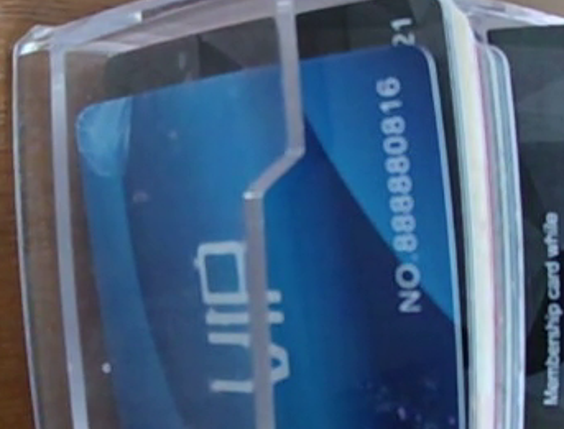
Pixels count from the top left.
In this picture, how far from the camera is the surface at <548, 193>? 8.7 cm
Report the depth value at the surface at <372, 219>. 7.5 cm
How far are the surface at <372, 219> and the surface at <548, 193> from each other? 2.9 cm
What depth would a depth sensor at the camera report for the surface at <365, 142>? 7.3 cm
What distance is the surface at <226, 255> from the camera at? 8.3 cm
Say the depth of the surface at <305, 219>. 7.8 cm
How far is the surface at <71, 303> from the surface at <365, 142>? 5.4 cm
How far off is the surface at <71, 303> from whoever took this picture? 10.2 cm
